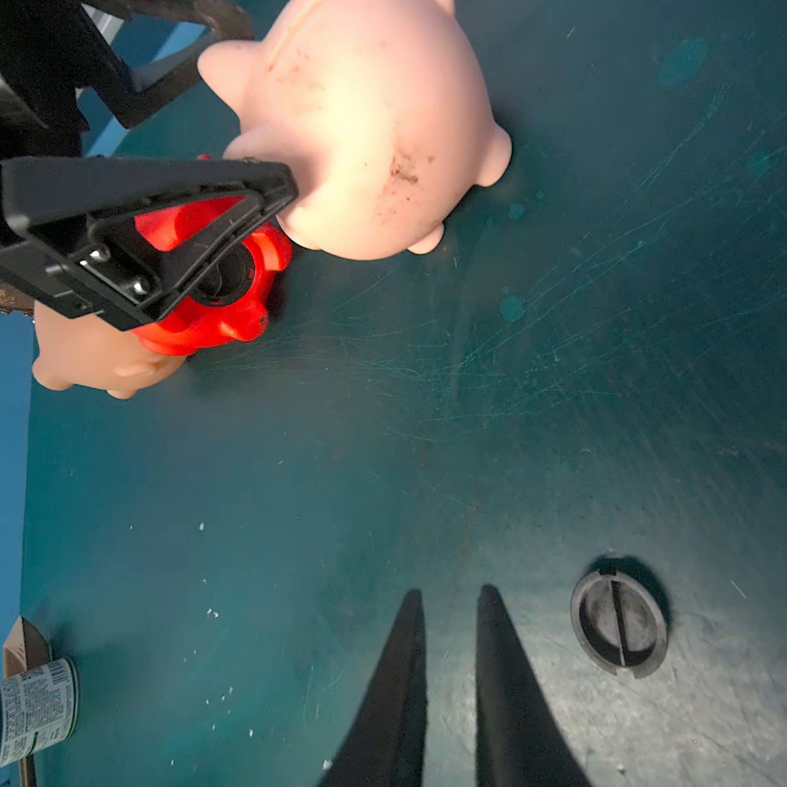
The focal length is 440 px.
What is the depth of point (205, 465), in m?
0.363
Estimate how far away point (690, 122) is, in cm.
18.1
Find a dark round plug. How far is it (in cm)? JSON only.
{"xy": [618, 623], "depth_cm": 17.3}
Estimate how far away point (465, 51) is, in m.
0.182
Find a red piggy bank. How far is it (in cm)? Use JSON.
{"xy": [220, 320], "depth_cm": 30.4}
